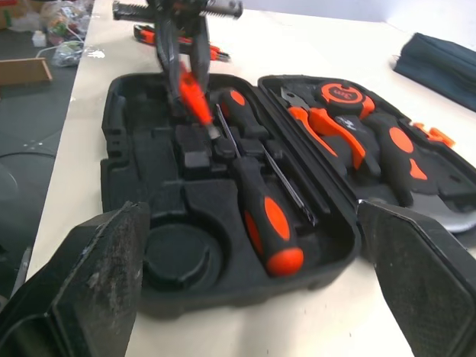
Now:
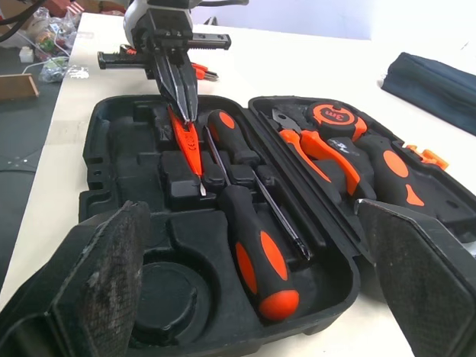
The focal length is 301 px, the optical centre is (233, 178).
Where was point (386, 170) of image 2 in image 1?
[391, 146]
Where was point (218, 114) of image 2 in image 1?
[229, 92]
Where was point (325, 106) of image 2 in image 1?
[333, 85]
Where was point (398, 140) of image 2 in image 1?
[405, 118]
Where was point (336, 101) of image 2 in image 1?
[345, 81]
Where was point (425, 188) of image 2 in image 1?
[429, 163]
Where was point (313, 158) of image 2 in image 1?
[321, 134]
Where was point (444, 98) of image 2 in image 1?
[457, 78]
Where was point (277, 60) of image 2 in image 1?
[288, 41]
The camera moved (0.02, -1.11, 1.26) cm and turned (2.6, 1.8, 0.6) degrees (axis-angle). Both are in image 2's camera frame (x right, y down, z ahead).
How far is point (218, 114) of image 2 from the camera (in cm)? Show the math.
Same point in image 1: (229, 92)
Lens distortion: small
With the camera's turn undone = (229, 92) rotated by (-2.6, -1.8, -0.6) degrees = (219, 107)
Shift in y = 107 − 114 = -7 px, too small to triangulate
Depth by eye ≈ 29.6 cm
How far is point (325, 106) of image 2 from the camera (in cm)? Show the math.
Same point in image 1: (333, 85)
Lens distortion: small
With the camera's turn undone = (333, 85) rotated by (-2.6, -1.8, -0.6) degrees = (321, 100)
Shift in y = 100 − 106 = -6 px, too small to triangulate
Depth by eye ≈ 34.8 cm
